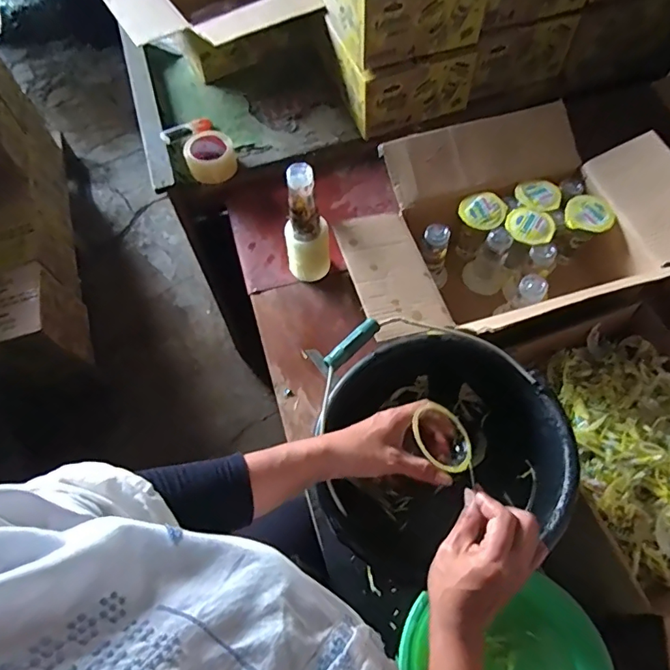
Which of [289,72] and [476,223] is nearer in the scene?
[476,223]

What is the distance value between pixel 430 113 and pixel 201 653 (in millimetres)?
1033

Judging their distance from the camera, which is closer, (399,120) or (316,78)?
(399,120)

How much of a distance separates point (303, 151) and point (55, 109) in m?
1.924

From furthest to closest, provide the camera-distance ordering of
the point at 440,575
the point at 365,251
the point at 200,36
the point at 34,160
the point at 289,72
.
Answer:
the point at 34,160 > the point at 289,72 > the point at 200,36 > the point at 365,251 > the point at 440,575

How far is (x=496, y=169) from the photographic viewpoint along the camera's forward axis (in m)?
0.824

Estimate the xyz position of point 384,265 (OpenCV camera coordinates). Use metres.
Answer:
(0.076, -0.107, 0.733)

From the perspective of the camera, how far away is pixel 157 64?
114.9cm

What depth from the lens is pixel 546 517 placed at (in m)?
0.491

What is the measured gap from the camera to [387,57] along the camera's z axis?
875mm

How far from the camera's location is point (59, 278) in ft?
4.599

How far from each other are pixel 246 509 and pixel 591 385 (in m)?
0.485

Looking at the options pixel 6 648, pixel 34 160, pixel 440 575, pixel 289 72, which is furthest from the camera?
pixel 34 160

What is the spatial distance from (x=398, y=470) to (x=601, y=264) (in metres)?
0.553

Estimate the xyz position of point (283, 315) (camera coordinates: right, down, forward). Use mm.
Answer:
(-92, -35, 856)

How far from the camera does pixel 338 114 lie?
3.499ft

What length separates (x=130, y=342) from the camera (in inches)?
65.59

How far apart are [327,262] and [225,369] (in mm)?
809

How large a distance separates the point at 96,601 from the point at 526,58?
1165mm

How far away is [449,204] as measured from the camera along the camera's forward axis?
2.625 ft

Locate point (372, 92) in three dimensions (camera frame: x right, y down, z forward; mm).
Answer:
(73, -471, 926)

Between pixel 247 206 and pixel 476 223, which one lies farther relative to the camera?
pixel 247 206

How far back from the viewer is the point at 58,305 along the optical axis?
1.323 m
